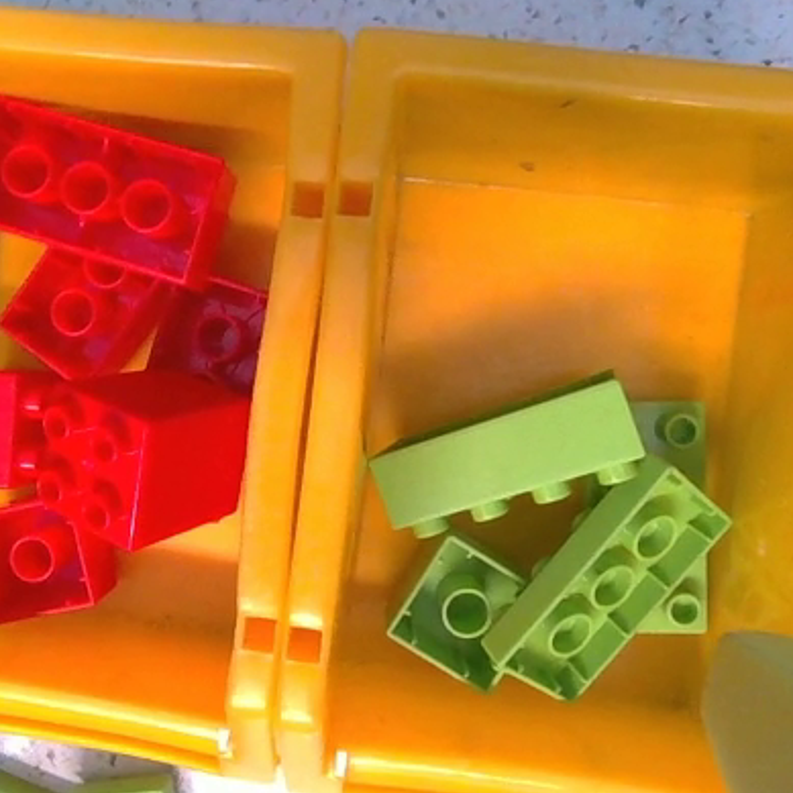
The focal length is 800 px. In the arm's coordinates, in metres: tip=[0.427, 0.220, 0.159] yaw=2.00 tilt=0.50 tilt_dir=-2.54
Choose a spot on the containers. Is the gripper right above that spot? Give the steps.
Containers: pixel (327, 353)
Spot straight below the gripper: (379, 512)
Offset right in the picture ≈ -0.007 m
Offset up in the picture ≈ 0.040 m
Picture right, in the arm's axes = (cos(yaw), sin(yaw)) = (cos(2.00), sin(2.00)) = (-0.416, 0.909)
Picture up, in the arm's axes = (-sin(yaw), cos(yaw)) = (-0.909, -0.416)
Move = offset right × picture right + offset up × picture up = -0.007 × (-0.416, 0.909) + 0.040 × (-0.909, -0.416) = (-0.033, -0.023) m
Goal = tip + move = (0.427, 0.220) + (-0.033, -0.023) = (0.394, 0.197) m
Length of the move = √((-0.033)² + (-0.023)²) = 0.040 m
Lined up (within 0.02 m)? 0.040 ≥ 0.02, so no
